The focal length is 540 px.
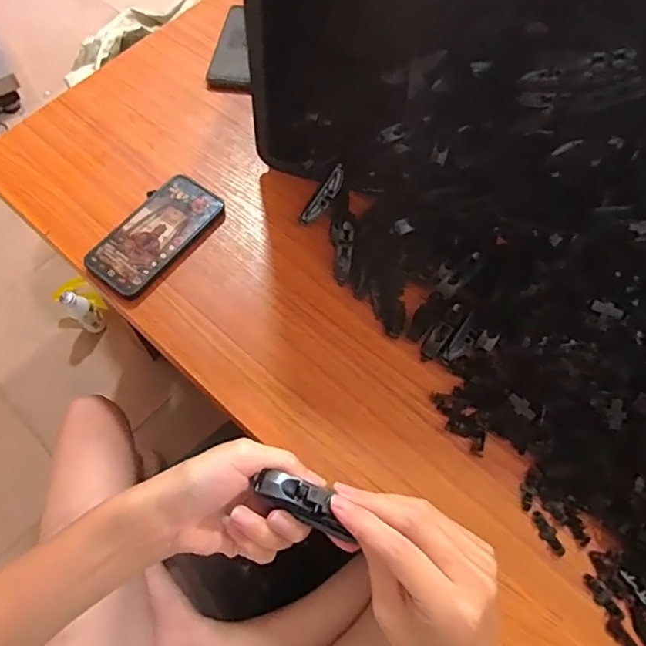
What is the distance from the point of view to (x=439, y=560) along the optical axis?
0.941 feet

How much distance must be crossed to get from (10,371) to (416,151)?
3.546ft

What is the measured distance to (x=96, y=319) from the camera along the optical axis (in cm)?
119.3

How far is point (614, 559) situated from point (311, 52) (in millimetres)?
672

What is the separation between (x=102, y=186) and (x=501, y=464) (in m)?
0.551

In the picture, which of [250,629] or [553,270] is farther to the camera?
[250,629]

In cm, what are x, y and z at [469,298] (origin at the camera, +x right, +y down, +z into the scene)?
(14.5, -2.8, 56.6)

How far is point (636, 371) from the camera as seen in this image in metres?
0.490

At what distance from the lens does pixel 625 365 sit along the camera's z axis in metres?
0.492

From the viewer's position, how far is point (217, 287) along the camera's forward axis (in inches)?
23.20

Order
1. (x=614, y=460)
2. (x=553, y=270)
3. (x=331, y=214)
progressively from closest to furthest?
(x=614, y=460), (x=553, y=270), (x=331, y=214)

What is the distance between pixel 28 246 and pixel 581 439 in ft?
4.361

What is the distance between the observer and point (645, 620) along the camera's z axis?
45.9cm

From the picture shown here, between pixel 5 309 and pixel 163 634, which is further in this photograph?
pixel 5 309

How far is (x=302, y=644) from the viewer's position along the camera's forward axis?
63.5 centimetres

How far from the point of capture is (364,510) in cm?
30.5

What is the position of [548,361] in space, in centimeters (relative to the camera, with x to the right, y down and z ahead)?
(19.3, 3.0, 49.6)

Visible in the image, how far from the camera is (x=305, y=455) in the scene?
50.3cm

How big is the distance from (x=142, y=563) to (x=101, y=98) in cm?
62.6

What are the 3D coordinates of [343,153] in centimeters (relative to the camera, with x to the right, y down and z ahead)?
(2.1, -20.2, 62.6)

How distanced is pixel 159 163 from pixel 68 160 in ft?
0.392

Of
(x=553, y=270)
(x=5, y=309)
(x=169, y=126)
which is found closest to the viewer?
(x=553, y=270)

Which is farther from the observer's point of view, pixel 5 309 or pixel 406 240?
pixel 5 309
